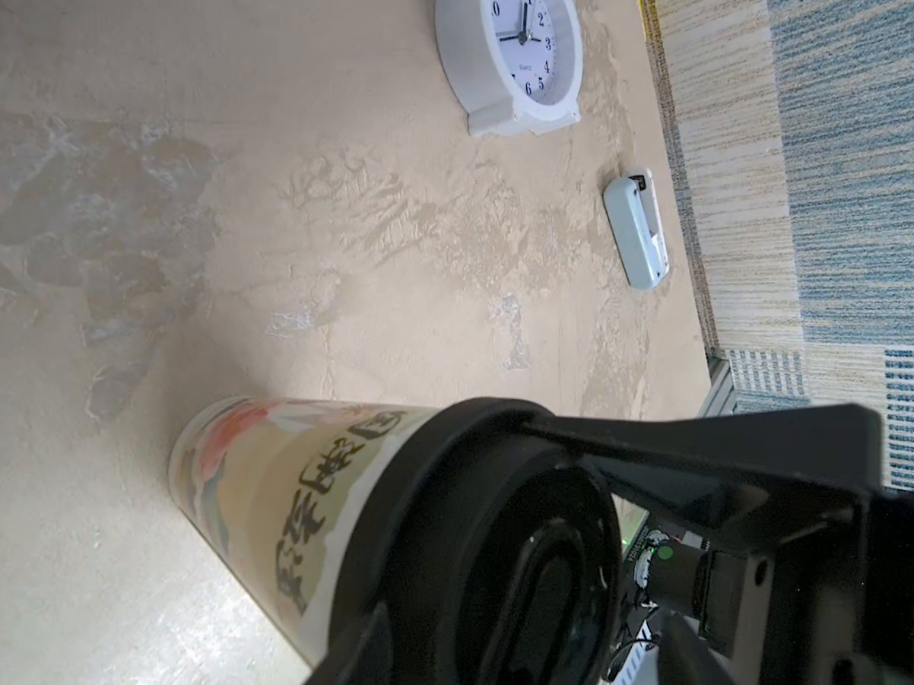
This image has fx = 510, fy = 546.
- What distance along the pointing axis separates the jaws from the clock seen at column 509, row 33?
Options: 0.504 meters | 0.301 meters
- 0.301 meters
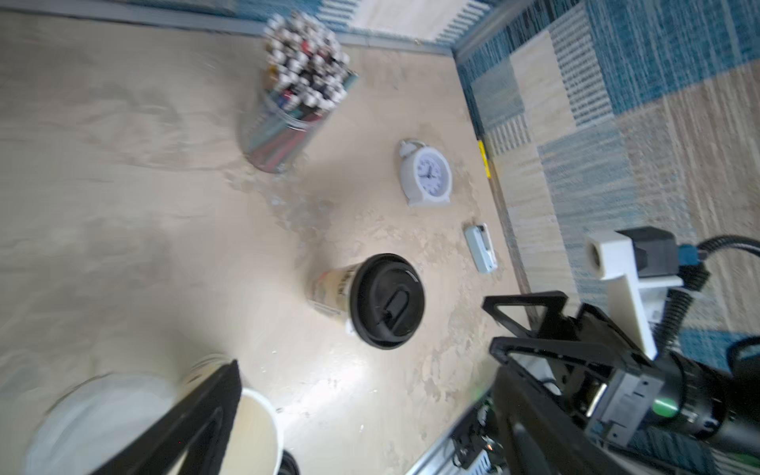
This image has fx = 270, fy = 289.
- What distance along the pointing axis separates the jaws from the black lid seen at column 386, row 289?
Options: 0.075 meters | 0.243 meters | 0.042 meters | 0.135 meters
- 0.135 meters
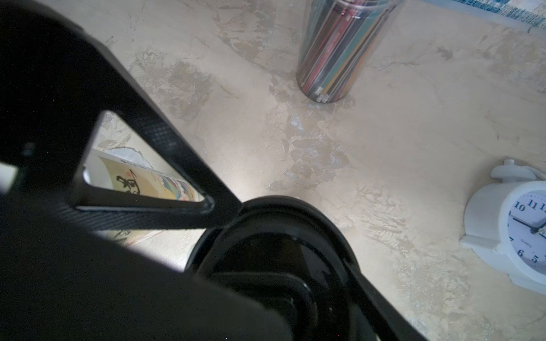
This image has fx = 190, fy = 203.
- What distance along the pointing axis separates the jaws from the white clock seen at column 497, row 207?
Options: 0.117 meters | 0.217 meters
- 0.117 meters
